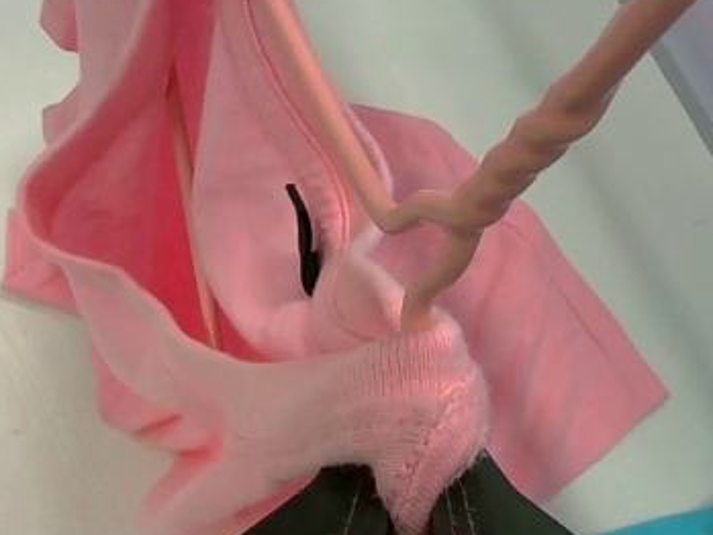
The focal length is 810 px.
which nearer pixel x=667, y=470 or pixel x=148, y=515: Pixel x=148, y=515.
which nearer pixel x=695, y=235 or pixel x=417, y=523: Pixel x=417, y=523.
which nearer pixel x=115, y=405 or pixel x=342, y=219: Pixel x=342, y=219.
pixel x=368, y=117 depth value: 509 millimeters.
